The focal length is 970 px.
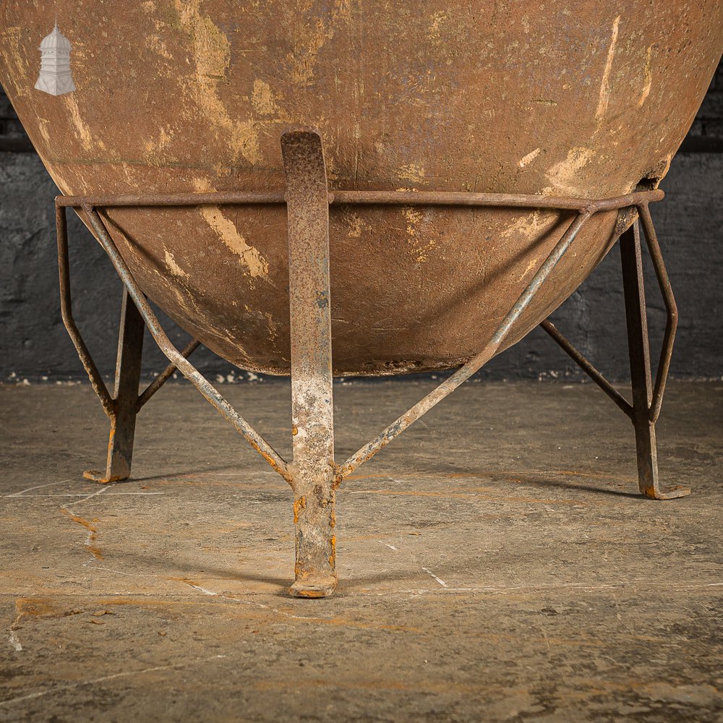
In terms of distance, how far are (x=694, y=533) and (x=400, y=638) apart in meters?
0.88

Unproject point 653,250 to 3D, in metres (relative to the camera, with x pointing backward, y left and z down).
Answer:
(-2.17, -0.66, -0.25)

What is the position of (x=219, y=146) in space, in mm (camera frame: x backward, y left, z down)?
(-1598, 235, -355)

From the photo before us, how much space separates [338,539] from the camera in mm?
1969

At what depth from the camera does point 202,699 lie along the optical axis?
3.92 feet

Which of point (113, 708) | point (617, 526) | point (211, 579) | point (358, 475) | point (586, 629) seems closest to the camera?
point (113, 708)

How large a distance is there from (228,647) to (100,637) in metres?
0.20

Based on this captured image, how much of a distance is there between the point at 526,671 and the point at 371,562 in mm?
559

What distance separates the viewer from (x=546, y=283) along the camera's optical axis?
6.14 ft

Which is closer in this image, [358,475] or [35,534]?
[35,534]

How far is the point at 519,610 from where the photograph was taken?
152cm

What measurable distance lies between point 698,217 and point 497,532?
10.0 feet

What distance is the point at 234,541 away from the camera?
195cm

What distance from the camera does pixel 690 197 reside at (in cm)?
457

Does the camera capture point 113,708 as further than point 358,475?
No

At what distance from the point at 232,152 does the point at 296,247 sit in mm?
202

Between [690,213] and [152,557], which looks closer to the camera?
[152,557]

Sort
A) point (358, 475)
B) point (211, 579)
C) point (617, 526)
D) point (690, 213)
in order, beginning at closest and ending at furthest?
point (211, 579) → point (617, 526) → point (358, 475) → point (690, 213)

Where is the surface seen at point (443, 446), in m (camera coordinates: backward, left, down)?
(-3.02, -0.26, 0.26)

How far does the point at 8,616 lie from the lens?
150cm

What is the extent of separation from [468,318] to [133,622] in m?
0.81

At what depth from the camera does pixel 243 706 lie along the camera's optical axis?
1.18 meters

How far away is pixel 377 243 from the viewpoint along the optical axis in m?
1.65
